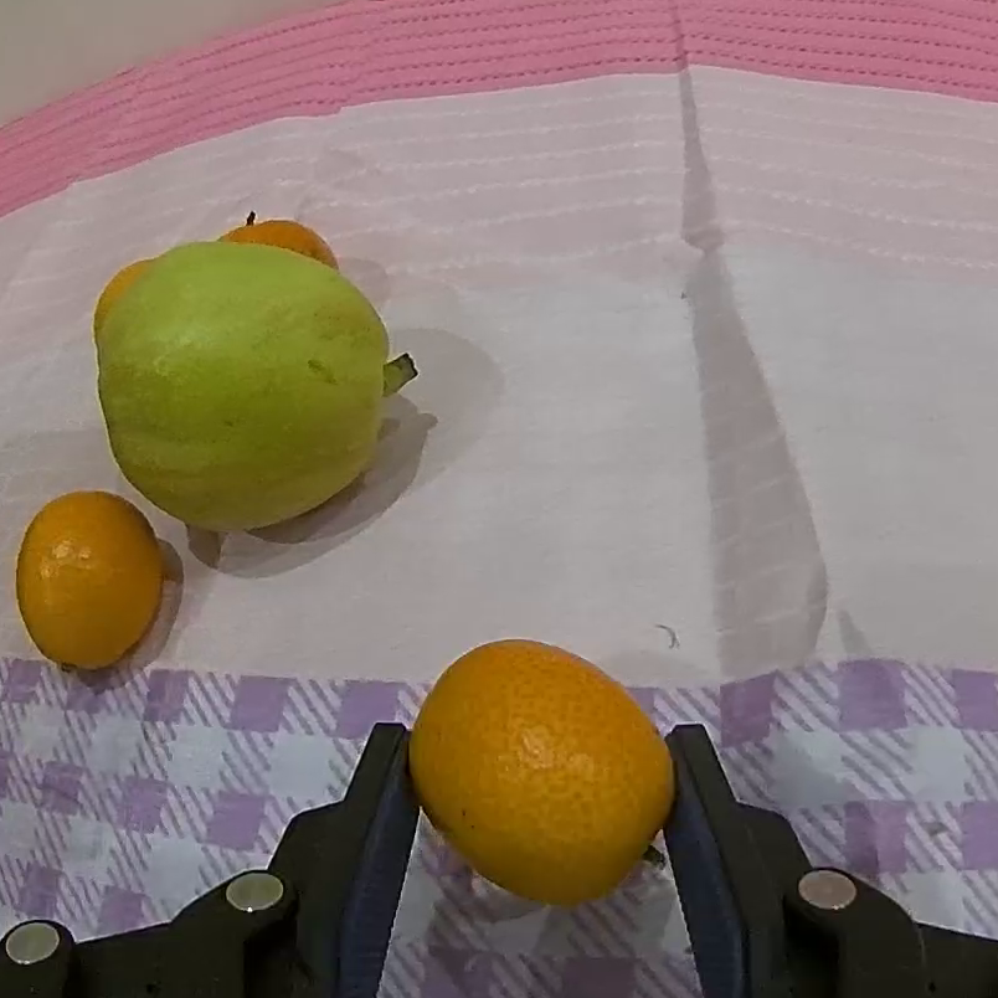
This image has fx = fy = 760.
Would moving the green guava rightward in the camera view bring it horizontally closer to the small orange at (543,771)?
Yes.
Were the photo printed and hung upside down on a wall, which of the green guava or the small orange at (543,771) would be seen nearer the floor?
The green guava.
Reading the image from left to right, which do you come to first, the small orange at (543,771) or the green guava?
The green guava.
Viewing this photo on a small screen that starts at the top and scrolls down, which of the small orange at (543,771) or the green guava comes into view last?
The small orange.
